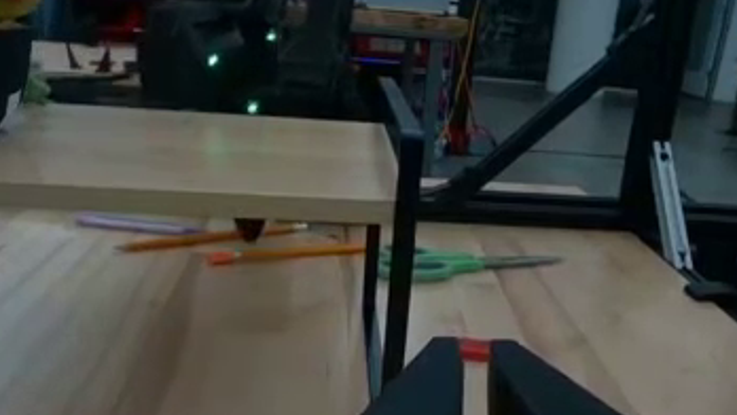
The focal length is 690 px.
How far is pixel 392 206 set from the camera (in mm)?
324

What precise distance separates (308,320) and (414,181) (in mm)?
236

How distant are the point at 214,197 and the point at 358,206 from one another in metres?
0.065

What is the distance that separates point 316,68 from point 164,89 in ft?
0.680

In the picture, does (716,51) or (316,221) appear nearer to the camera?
(316,221)

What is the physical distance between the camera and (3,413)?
0.391 m

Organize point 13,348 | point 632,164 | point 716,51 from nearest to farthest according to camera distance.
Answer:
point 13,348, point 632,164, point 716,51

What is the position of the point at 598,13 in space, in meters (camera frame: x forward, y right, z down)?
(4.688, 1.583, -1.326)

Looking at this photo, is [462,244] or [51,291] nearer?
[51,291]

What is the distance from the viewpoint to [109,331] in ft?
1.608

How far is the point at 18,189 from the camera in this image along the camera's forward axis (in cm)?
31.5

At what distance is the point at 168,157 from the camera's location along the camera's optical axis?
375 mm

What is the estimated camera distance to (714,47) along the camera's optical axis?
4.776 meters

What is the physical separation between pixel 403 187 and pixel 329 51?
1.359ft

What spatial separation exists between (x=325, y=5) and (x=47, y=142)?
391 mm

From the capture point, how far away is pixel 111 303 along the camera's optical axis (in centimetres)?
53.0

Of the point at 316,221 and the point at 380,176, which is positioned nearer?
the point at 316,221

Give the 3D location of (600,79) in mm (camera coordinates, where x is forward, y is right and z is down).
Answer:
(736, 252, -138)

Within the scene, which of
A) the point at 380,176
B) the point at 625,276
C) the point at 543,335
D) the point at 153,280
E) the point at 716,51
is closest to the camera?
the point at 380,176

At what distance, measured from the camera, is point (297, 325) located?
20.19 inches

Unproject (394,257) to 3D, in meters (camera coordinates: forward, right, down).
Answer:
(0.326, 0.013, 0.024)

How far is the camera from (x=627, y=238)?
75.4cm

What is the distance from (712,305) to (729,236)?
0.227 m
